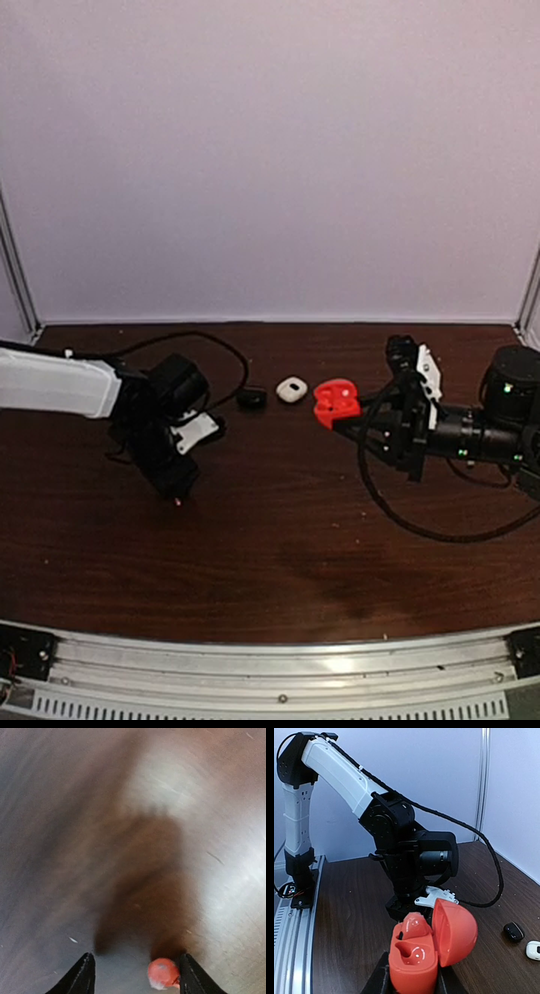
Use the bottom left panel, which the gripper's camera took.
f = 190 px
the tiny red earbud seen at <163, 973> L/R	right
